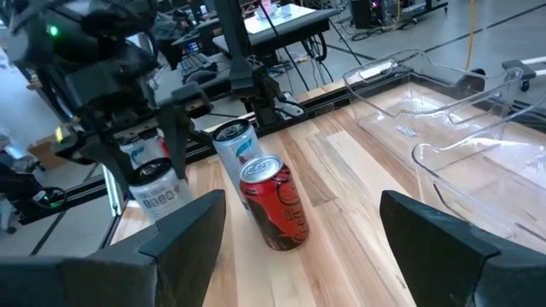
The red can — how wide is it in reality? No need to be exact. 6 cm.
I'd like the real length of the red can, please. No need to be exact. 13 cm.
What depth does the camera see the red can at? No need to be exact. 32 cm.
